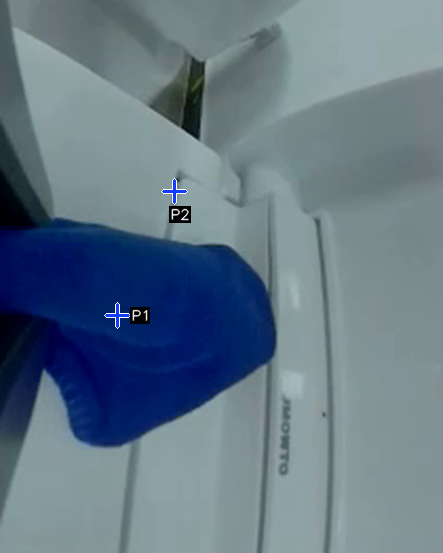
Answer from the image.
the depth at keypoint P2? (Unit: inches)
6.7 in
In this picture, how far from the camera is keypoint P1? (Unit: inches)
3.6 in
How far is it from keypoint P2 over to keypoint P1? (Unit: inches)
3.9 in
